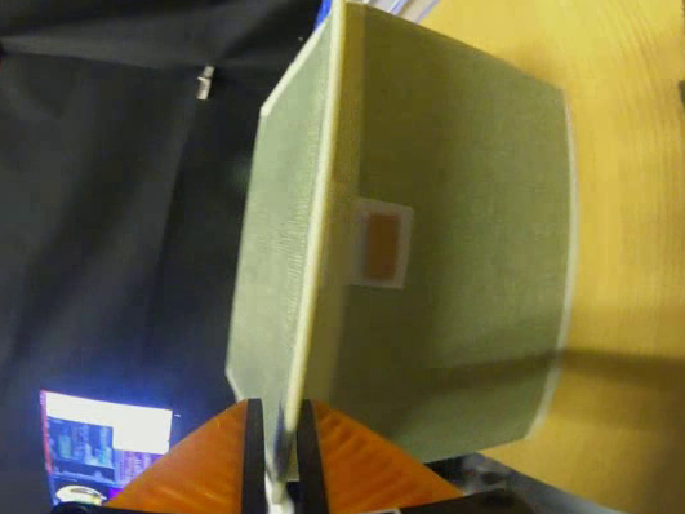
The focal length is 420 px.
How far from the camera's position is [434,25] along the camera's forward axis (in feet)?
1.318

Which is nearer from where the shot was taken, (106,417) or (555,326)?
(555,326)

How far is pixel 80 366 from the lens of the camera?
2.966ft

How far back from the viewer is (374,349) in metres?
0.167

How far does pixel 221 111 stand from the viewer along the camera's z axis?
1069mm

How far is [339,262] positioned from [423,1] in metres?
0.398

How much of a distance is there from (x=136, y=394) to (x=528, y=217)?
107.2 centimetres

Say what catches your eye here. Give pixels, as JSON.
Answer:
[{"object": "counter", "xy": [628, 45]}]

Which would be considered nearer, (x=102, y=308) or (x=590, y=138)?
(x=590, y=138)

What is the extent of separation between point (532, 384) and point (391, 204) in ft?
0.499

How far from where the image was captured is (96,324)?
929mm

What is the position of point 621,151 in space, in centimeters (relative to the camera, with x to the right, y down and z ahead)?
(17.3, -6.8, 21.0)

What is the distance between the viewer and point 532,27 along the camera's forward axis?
271 millimetres

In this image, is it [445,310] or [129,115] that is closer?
[445,310]

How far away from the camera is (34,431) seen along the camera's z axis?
83.2 centimetres

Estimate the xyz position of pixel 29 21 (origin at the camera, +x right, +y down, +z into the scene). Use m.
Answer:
(-0.830, -0.737, 0.737)

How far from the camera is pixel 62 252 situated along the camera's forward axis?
2.967 ft

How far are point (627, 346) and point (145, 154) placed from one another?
3.646ft
